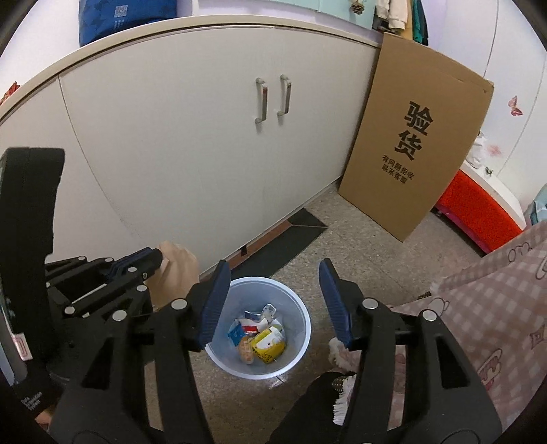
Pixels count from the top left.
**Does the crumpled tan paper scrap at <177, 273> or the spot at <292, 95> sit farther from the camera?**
the spot at <292, 95>

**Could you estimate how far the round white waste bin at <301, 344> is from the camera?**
15.4 in

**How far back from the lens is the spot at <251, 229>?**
28.1 in

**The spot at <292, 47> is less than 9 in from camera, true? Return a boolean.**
false

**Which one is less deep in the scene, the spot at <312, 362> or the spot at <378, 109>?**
the spot at <312, 362>

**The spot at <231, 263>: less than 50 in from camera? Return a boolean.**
true

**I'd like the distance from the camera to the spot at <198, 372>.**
19.3 in

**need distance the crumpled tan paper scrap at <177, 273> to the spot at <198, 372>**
23.0 in

